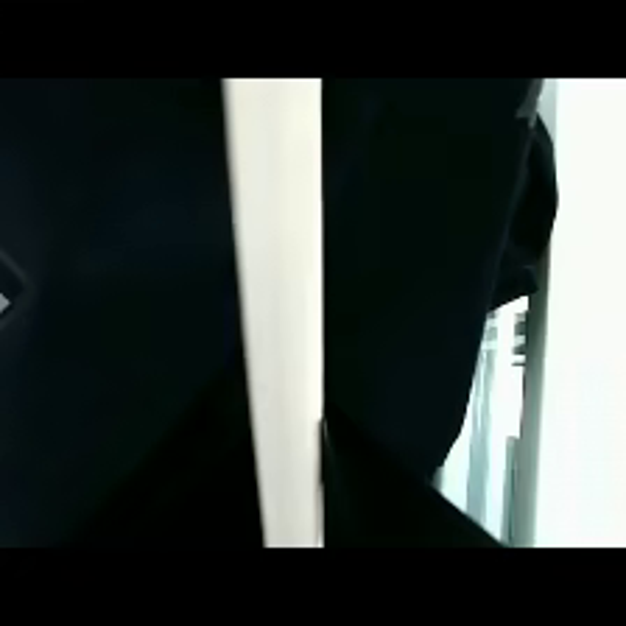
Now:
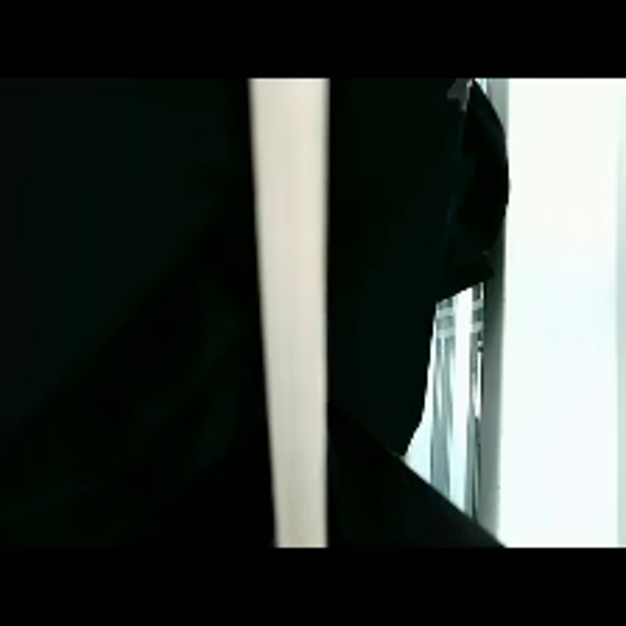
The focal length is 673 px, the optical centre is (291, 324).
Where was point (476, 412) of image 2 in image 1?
[515, 431]
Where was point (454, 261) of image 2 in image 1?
[498, 273]
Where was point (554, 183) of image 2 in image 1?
[603, 197]
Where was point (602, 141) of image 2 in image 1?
out of view
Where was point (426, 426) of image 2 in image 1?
[463, 439]
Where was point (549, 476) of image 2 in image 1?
[588, 497]
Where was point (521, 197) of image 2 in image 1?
[568, 211]
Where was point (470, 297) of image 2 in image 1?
[513, 311]
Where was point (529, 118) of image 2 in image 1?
[580, 131]
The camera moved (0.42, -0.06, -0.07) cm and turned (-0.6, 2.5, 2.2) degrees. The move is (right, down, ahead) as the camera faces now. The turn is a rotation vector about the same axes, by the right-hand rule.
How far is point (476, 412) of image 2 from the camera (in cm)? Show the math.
Same point in image 1: (515, 431)
Lens distortion: small
Without the rotation = (515, 431) rotated by (0.6, -2.5, -2.2) degrees = (486, 414)
Shift in x = 486 - 476 = 10 px
Pixels from centre = 486 - 291 = 195 px
Depth = (focal length × move right - pixels from centre × move ahead) / shift = (673 × 0.42 - 195 × (-0.07)) / 10 = (282.66 - (-13.65)) / 10 = 296.31 / 10 = 29.6 cm
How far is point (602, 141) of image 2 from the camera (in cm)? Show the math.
Same point in image 1: out of view, so can't triangulate
Depth ≈ 32.5 cm
